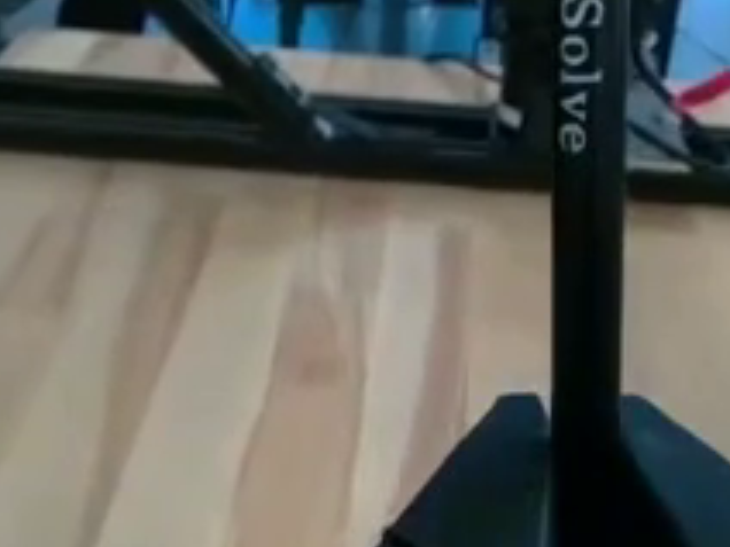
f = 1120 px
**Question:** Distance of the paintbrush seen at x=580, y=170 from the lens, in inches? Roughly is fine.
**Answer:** 3 inches

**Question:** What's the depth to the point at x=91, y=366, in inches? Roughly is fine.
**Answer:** 19 inches

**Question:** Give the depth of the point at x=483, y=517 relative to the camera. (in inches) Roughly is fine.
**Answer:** 3 inches

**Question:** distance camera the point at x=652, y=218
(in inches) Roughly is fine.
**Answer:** 24 inches

